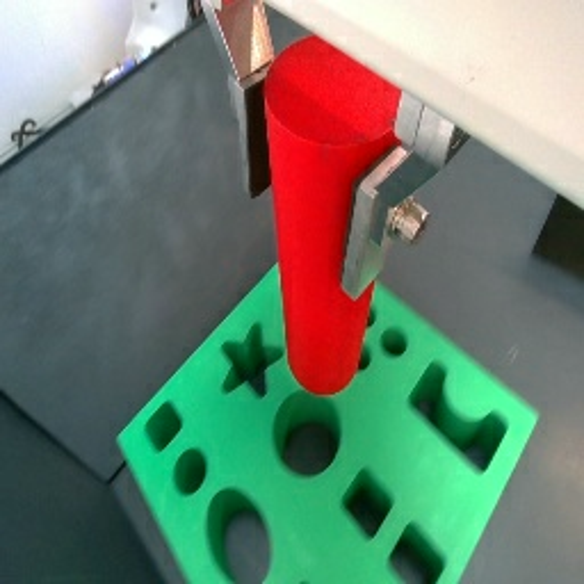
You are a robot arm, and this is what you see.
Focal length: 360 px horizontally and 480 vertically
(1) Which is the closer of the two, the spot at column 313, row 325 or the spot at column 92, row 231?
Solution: The spot at column 313, row 325
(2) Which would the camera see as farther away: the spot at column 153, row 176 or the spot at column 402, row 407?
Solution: The spot at column 153, row 176
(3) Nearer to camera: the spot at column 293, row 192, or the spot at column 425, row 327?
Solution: The spot at column 293, row 192
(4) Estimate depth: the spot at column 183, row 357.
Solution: 35.9 cm
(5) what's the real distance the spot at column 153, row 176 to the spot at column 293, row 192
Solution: 25.2 cm
